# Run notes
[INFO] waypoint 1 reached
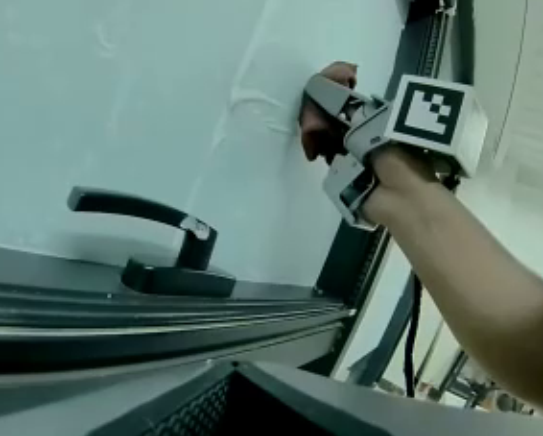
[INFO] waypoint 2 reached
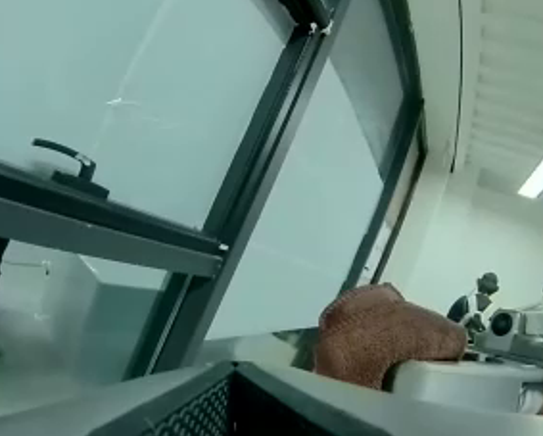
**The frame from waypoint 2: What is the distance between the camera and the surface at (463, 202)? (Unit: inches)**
133.4

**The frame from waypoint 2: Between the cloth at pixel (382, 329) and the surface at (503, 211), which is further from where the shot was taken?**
surface at (503, 211)

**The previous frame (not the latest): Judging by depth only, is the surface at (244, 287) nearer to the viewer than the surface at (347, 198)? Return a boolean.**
false

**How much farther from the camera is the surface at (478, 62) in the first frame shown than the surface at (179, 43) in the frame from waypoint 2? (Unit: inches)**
48.2

